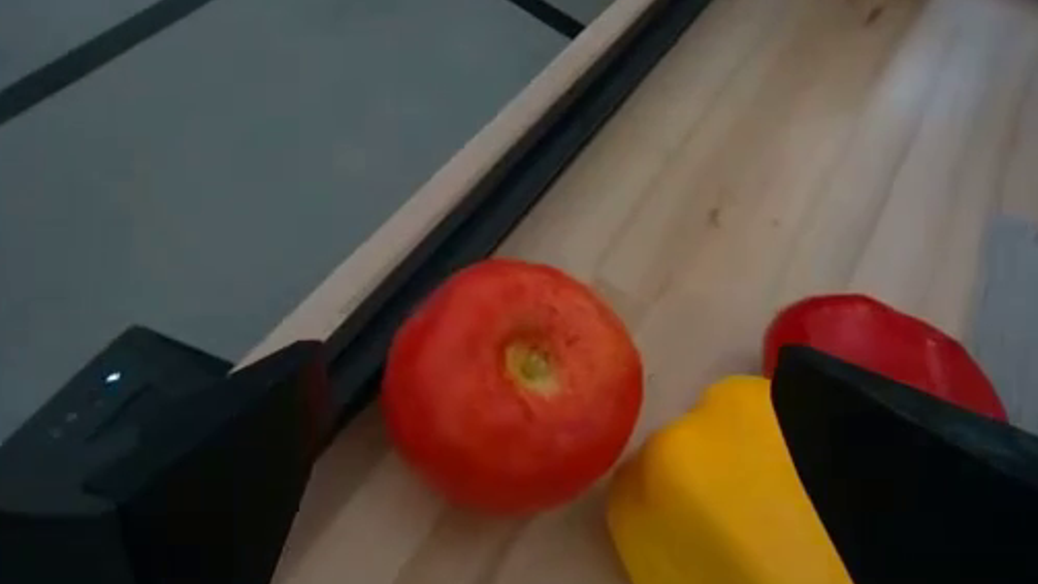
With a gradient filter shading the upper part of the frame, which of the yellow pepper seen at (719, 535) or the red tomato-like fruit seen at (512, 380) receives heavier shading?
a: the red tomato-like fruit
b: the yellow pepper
a

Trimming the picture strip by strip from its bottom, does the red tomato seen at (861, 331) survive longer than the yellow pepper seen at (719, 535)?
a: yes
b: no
a

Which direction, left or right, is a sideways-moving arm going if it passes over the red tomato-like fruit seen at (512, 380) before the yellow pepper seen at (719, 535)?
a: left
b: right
b

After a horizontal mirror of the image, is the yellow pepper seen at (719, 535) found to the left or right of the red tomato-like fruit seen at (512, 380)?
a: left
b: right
a

